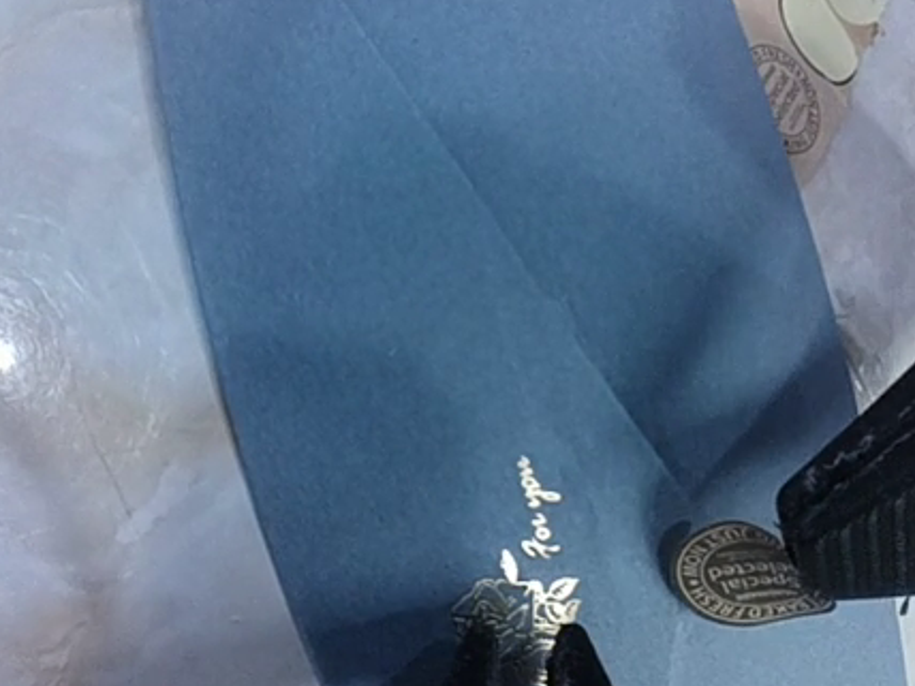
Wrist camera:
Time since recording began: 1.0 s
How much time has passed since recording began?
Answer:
1.0 s has passed since recording began.
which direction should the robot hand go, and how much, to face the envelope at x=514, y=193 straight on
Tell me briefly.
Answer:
Slide 0.1 cm left and 4.9 cm up.
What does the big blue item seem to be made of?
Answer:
Paper or thin card
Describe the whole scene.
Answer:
A large blue item with a folded flap lies on a shiny, pale, marbled-looking surface, decorated with shiny lettering, a flower design and a round dark label. Black gripper parts reach in from the right and bottom edges. A tan item with printed markings is partly visible at the top right.
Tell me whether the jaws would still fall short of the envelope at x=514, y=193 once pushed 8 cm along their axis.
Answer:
nope
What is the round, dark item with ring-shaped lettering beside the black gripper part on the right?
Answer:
A sticker
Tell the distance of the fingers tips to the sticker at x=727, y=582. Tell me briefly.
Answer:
3.3 cm from the fingertips.
